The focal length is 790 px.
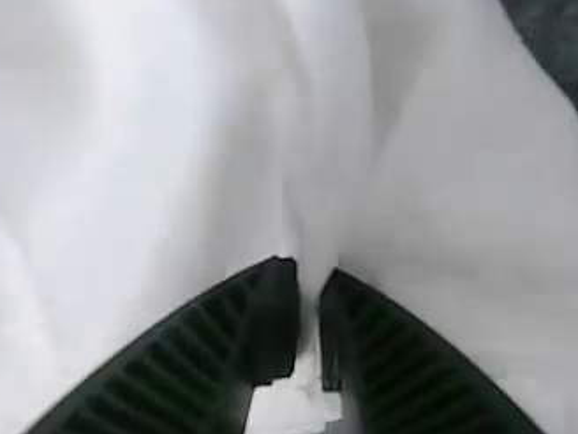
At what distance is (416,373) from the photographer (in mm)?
105

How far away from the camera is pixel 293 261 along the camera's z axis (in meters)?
0.131

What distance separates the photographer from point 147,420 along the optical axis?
98mm

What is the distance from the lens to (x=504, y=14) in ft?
0.371

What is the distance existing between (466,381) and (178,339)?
39 millimetres

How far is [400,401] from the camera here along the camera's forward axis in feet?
0.329

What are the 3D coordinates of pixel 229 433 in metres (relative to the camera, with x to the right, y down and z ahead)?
(-0.007, 0.028, 0.106)

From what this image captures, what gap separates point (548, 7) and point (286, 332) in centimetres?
6.4

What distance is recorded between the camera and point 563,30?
0.118m

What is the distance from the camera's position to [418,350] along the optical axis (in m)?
0.109

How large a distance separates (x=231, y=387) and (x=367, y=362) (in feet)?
0.059

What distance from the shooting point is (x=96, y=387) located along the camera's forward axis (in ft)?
0.331

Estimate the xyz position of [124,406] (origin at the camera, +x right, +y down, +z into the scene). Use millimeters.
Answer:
(-19, 22, 99)

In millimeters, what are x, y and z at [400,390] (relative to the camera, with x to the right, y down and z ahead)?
(14, 22, 102)

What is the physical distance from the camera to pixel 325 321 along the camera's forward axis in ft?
0.407
